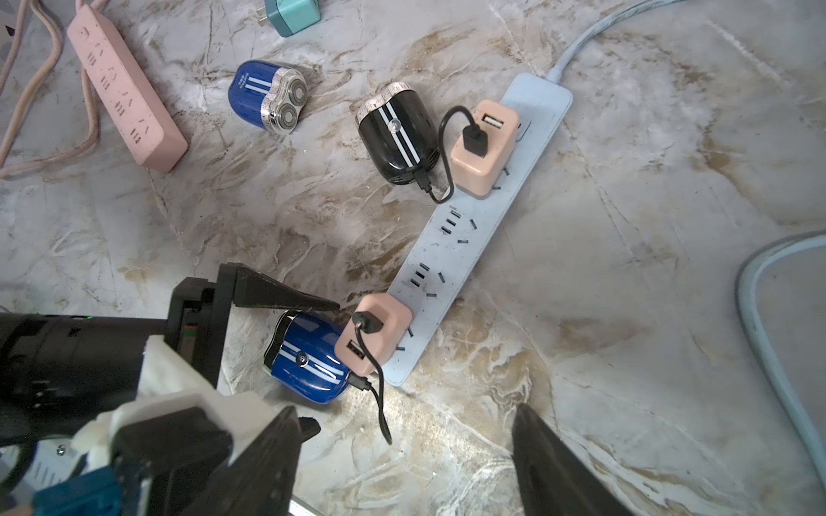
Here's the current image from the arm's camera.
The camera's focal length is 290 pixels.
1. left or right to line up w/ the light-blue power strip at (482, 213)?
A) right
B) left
A
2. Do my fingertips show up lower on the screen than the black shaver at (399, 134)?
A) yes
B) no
A
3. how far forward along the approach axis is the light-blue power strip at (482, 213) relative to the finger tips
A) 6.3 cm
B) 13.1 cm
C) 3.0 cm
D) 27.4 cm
B
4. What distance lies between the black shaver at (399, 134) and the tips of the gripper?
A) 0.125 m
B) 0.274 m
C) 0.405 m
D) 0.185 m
D
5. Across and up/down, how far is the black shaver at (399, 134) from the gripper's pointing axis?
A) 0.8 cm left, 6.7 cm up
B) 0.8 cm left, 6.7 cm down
A
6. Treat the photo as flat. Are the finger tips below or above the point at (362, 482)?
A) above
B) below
A
